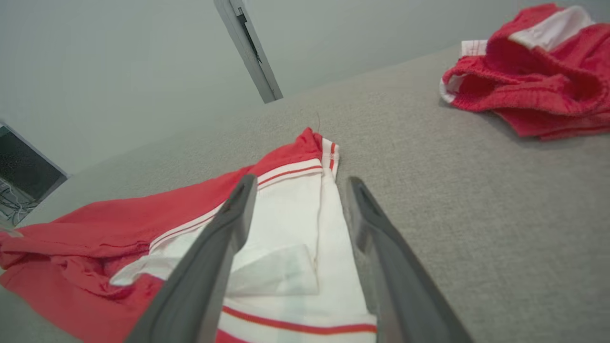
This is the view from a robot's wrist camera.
camera-to-spot at pixel x=471, y=323 distance: 111 mm
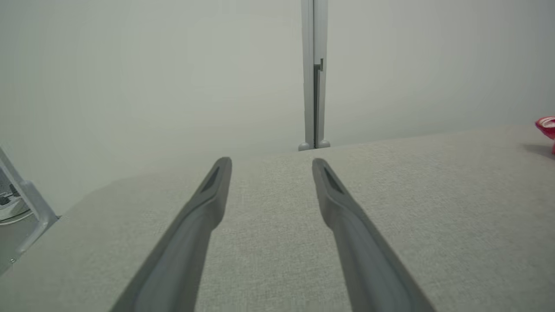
camera-to-spot at pixel x=194, y=75 distance: 599 mm
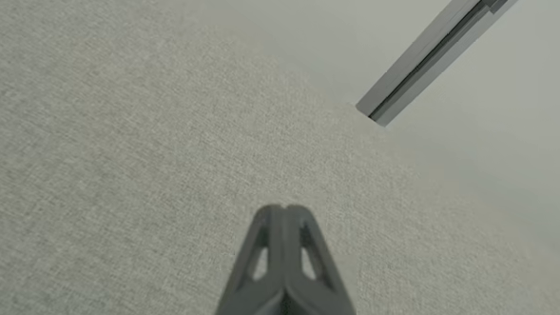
camera-to-spot at pixel x=533, y=142 distance: 734 mm
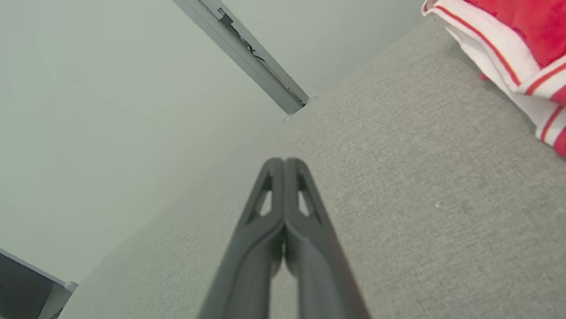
camera-to-spot at pixel x=171, y=177 distance: 928 mm
